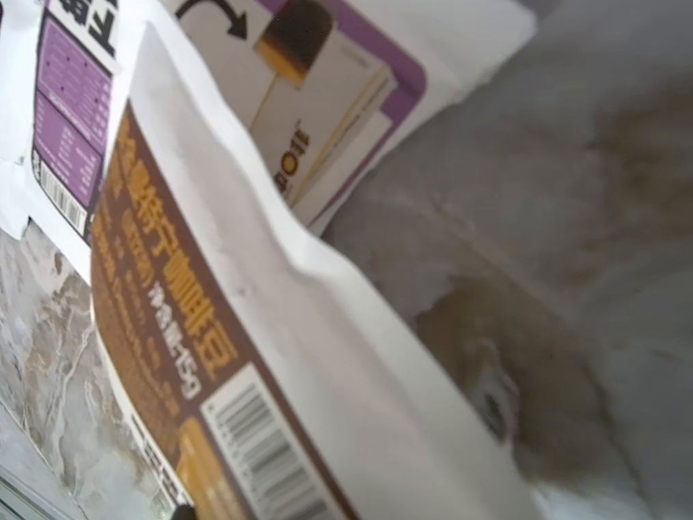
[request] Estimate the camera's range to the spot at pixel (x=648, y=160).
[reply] 3.1 inches
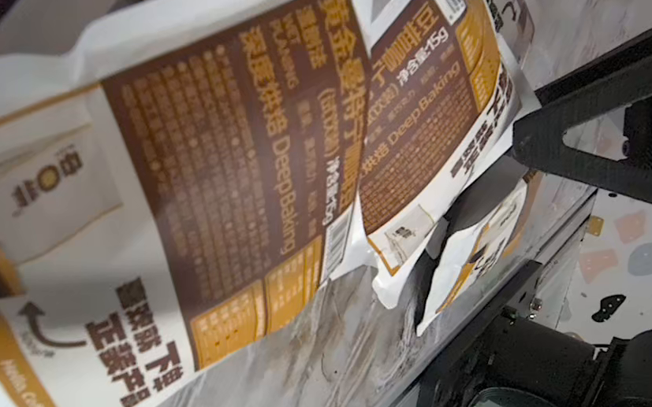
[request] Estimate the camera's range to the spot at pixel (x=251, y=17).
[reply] 3.9 inches
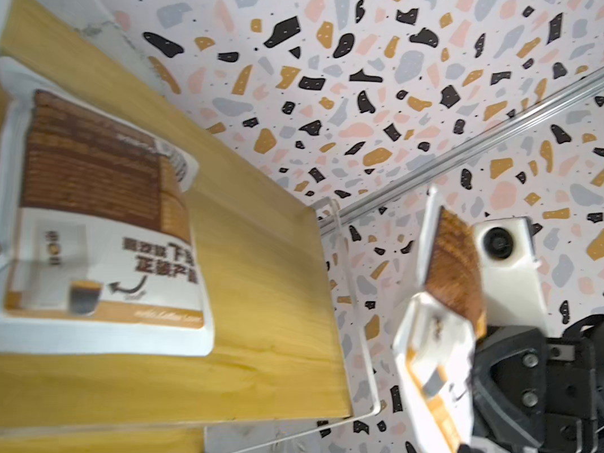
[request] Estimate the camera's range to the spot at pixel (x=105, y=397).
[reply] 6.4 inches
